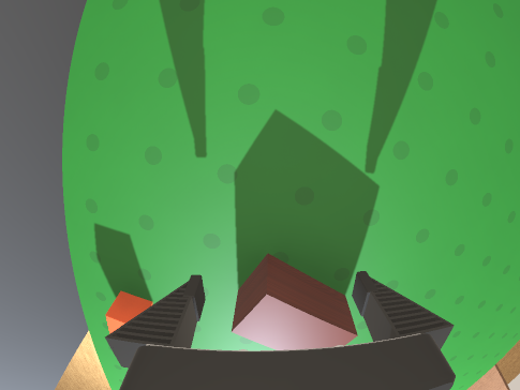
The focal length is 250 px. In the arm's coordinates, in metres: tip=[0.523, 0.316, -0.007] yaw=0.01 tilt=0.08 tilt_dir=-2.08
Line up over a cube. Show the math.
Cube: pixel (124, 310)
Spot straight below the gripper: (279, 256)
Gap right in the image: about -0.122 m
Gap up in the image: about -0.044 m
Image right, in the arm's axes = (cos(yaw), sin(yaw)) = (cos(0.01), sin(0.01)) = (1.000, 0.010)
Image up, in the arm's axes = (-sin(yaw), cos(yaw)) = (-0.010, 1.000)
Move = gap right * image right + gap up * image up = -0.122 * (1.000, 0.010) + (-0.044) * (-0.010, 1.000) = (-0.122, -0.045) m
Goal = tip + move = (0.523, 0.316) + (-0.122, -0.045) = (0.401, 0.271) m
Distance to move = sqrt((-0.122)^2 + (-0.045)^2) = 0.130 m
Lined up already (within 0.02 m)? 0.130 >= 0.02, so no
